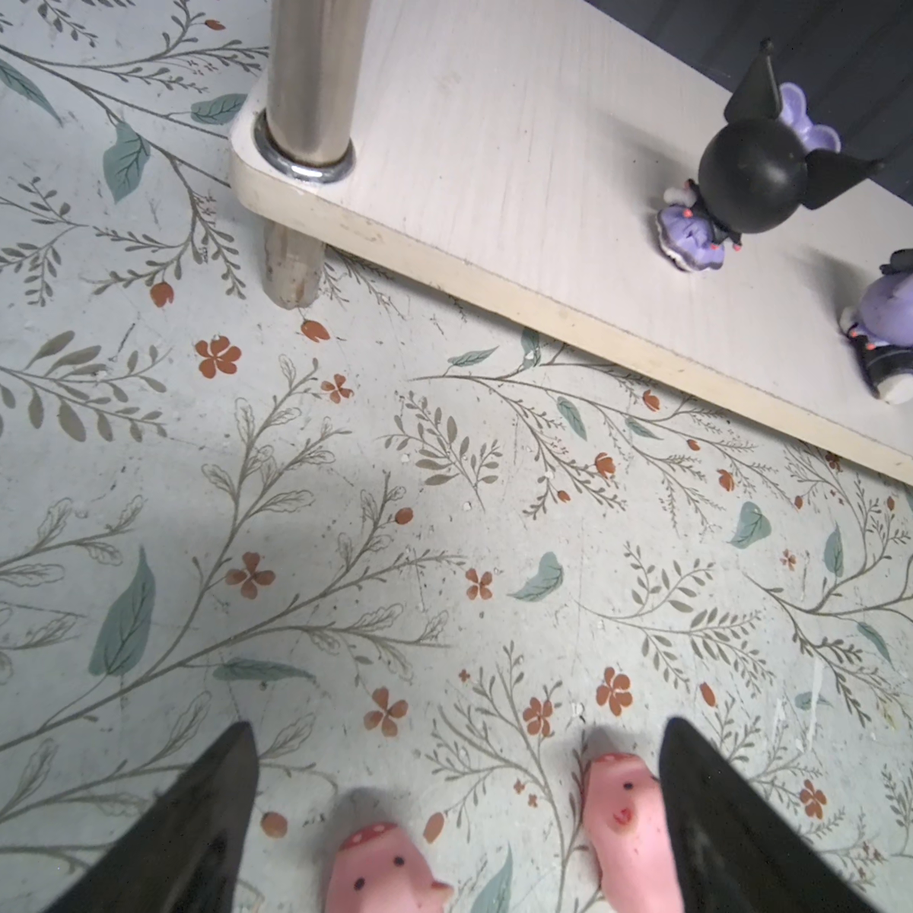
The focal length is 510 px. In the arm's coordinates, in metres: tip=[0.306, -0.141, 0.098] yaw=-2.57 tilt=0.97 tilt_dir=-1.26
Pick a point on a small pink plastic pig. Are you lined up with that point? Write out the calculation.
Small pink plastic pig: pixel (627, 831)
Spot straight below the gripper: (360, 743)
Gap right in the picture ≈ 0.081 m
Gap up in the picture ≈ -0.025 m
Picture right, in the arm's axes = (cos(yaw), sin(yaw)) = (cos(-2.57), sin(-2.57)) = (-0.841, -0.541)
Picture up, in the arm's axes = (-sin(yaw), cos(yaw)) = (0.541, -0.841)
Move = gap right * picture right + gap up * picture up = 0.081 * (-0.841, -0.541) + (-0.025) * (0.541, -0.841) = (-0.082, -0.023) m
Goal = tip + move = (0.306, -0.141) + (-0.082, -0.023) = (0.224, -0.164) m
Distance to move = sqrt((-0.082)^2 + (-0.023)^2) = 0.085 m
Lined up (within 0.02 m)? 0.085 >= 0.02, so no
